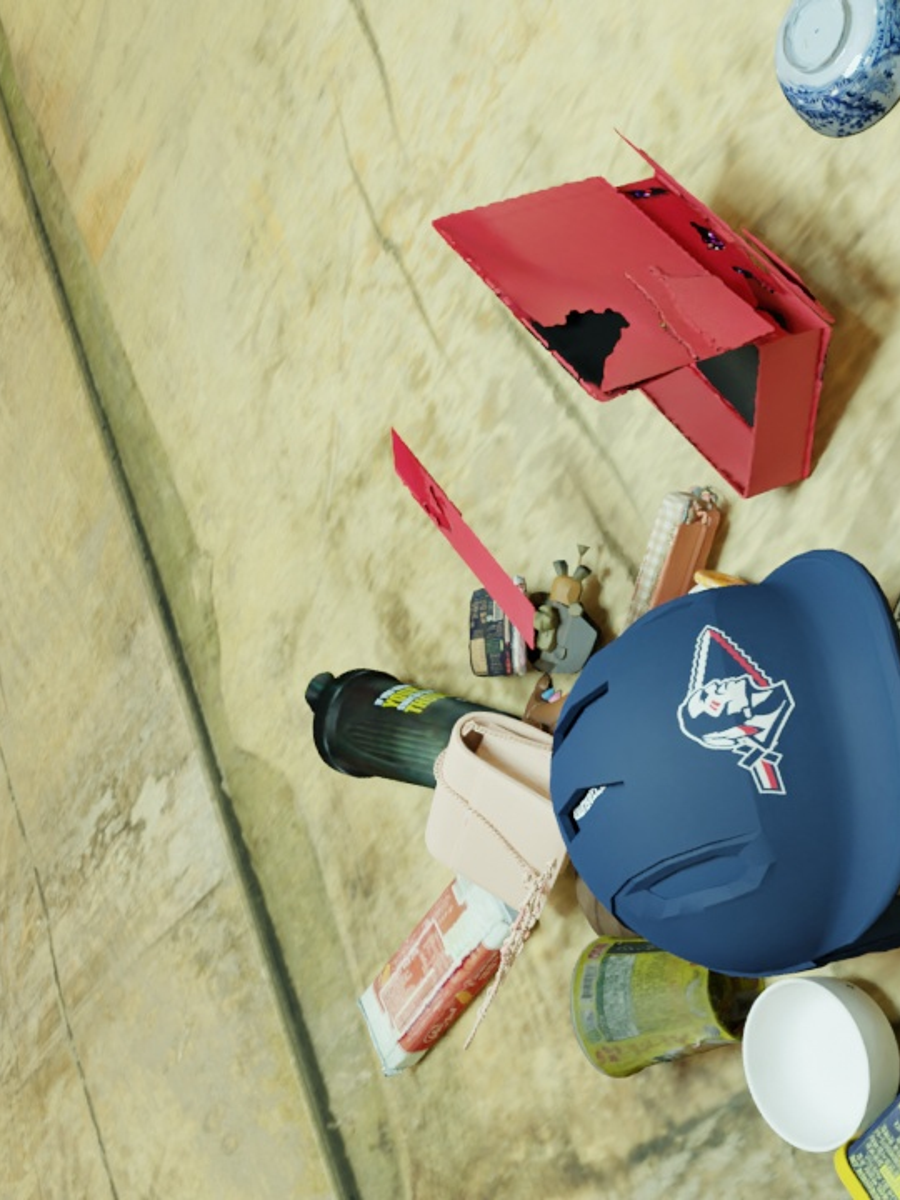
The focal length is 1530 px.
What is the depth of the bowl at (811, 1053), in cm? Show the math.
Opposite edges: (820, 976), (820, 1152)
Physical span parallel to the image plane ≈ 11.1 cm
Span in pixels = 1152 − 976 = 176 px
Distance = focal length × physical span ÷ span in pixels = 1530 × 11.1 ÷ 176 = 96.5 cm
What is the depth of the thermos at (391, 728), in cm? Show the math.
Opposite edges: (306, 690), (497, 710)
Physical span parallel to the image plane ≈ 16.1 cm
Span in pixels = √((497 − 306)² + (710 − 690)²) = 192 px
Distance = focal length × physical span ÷ span in pixels = 1530 × 16.1 ÷ 192 = 128.3 cm
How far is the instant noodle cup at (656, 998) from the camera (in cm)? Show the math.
Opposite edges: (571, 987), (763, 987)
Physical span parallel to the image plane ≈ 13.1 cm
Span in pixels = 763 − 571 = 192 px
Distance = focal length × physical span ÷ span in pixels = 1530 × 13.1 ÷ 192 = 104.4 cm
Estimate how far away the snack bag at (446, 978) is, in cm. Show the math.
Opposite edges: (512, 908), (382, 1072)
Physical span parallel to the image plane ≈ 17.5 cm
Span in pixels = √((512 − 382)² + (1072 − 908)²) = 209 px
Distance = focal length × physical span ÷ span in pixels = 1530 × 17.5 ÷ 209 = 128.1 cm
